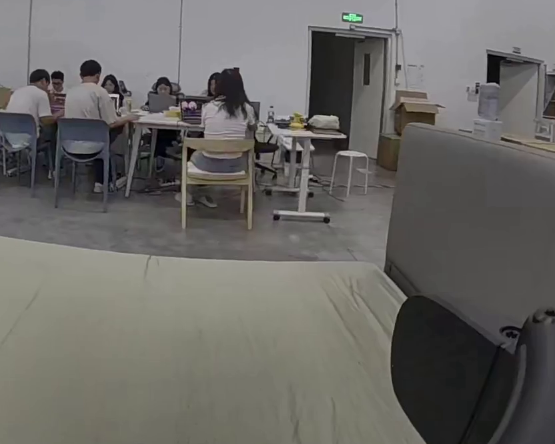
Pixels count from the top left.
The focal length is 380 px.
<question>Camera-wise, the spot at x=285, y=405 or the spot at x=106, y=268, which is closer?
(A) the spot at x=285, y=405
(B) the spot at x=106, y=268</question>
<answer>A</answer>
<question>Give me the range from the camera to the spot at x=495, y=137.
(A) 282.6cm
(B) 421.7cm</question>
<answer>B</answer>
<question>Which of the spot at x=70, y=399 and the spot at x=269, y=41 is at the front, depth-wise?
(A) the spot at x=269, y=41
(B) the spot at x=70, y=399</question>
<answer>B</answer>
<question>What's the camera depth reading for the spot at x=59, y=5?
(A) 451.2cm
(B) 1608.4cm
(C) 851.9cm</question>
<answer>A</answer>
